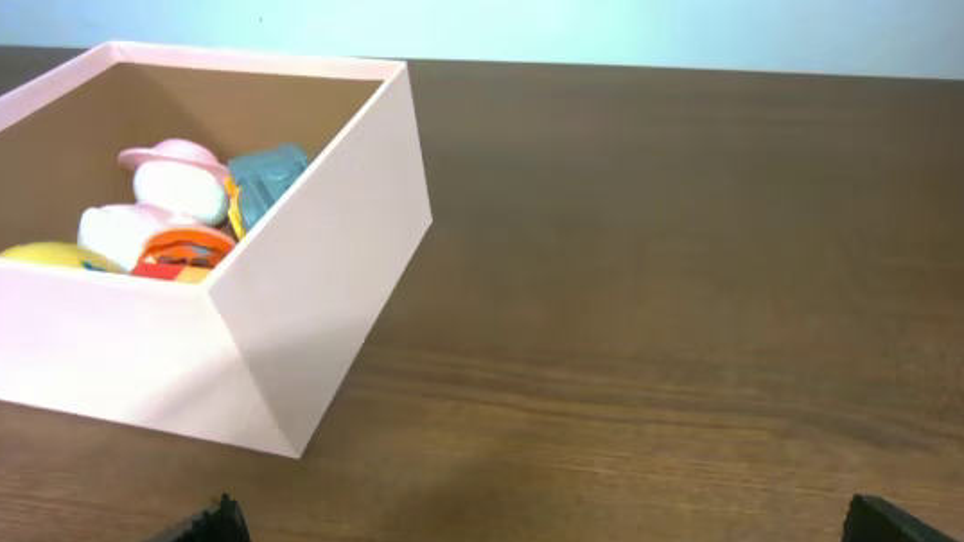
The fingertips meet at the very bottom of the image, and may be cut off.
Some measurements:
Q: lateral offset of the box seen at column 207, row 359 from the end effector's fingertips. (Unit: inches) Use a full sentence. The lateral move that lines the hand up with the box seen at column 207, row 359 is 4.7in left.
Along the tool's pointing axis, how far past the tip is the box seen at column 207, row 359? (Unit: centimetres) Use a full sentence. The fingertips would draw level with the box seen at column 207, row 359 after a forward move of 11.6cm.
